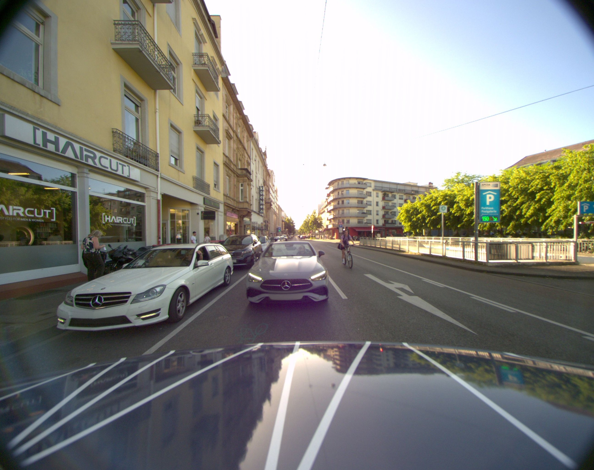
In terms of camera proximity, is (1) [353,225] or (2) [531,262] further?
(1) [353,225]

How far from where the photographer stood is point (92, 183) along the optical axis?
7103 mm

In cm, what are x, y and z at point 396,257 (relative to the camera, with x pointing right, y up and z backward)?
(701, -146, -1488)

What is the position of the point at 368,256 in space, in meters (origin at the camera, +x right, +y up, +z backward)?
(5.34, -1.43, -15.80)

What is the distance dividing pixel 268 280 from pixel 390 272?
6.69 metres

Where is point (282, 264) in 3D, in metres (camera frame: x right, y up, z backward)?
(-0.37, -0.67, -5.10)

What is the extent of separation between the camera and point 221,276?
6.14 metres

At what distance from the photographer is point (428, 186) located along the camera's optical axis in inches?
2907

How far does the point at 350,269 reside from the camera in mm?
9748

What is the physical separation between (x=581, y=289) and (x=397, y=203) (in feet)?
222

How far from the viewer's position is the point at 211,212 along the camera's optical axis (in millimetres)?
14591

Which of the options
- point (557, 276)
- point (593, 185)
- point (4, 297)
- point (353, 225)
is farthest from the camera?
point (353, 225)

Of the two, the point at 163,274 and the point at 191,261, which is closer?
the point at 163,274

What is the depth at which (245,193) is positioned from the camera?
77.8 ft

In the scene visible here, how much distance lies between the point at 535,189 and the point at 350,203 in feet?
142

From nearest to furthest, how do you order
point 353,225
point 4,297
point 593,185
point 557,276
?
point 4,297
point 557,276
point 593,185
point 353,225

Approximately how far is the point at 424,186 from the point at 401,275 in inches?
3096

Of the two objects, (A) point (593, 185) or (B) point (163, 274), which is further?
(A) point (593, 185)

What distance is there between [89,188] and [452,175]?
2070 inches

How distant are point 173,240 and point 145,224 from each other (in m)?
6.09

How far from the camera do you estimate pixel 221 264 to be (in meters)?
6.32

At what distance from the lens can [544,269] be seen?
29.3 ft

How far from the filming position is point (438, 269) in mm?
9968
